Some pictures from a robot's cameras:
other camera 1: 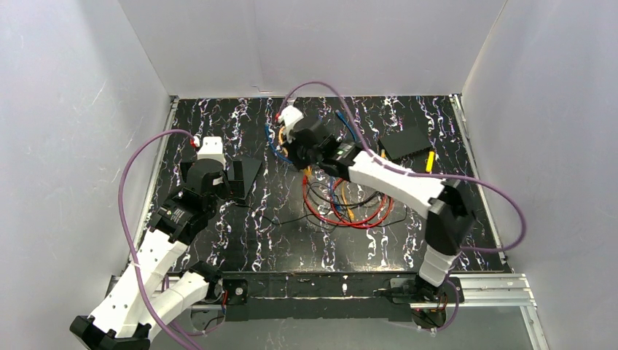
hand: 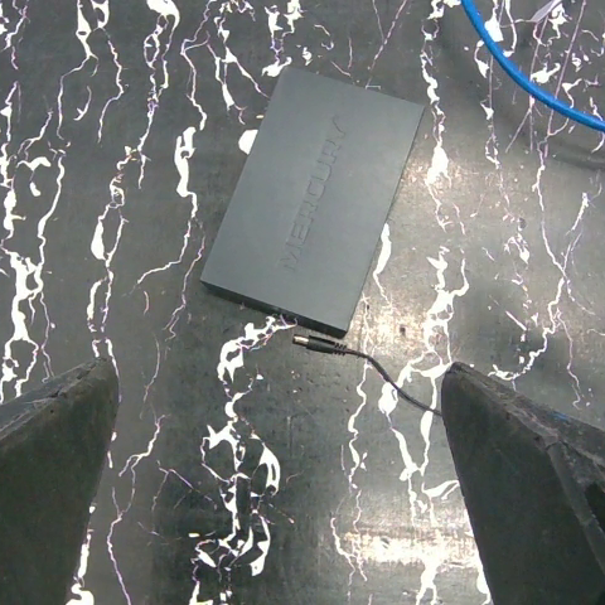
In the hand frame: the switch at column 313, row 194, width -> 98 millimetres.
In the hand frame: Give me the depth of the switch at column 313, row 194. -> 350 millimetres.
